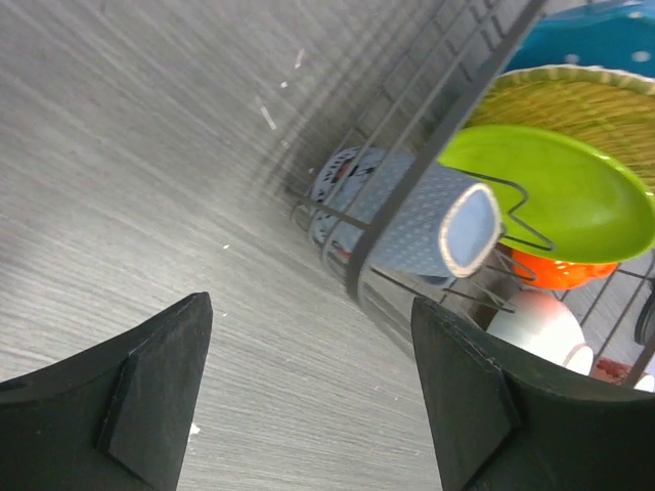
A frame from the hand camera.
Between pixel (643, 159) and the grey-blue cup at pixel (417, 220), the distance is 17 centimetres.
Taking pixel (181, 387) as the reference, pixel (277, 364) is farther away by 20 centimetres.
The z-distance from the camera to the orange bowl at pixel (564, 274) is 40 centimetres.
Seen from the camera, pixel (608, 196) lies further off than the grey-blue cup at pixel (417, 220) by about 6 centimetres.
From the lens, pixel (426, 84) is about 32 centimetres away.
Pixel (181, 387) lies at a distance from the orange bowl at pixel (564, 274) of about 37 centimetres.
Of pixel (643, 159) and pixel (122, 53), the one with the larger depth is pixel (643, 159).
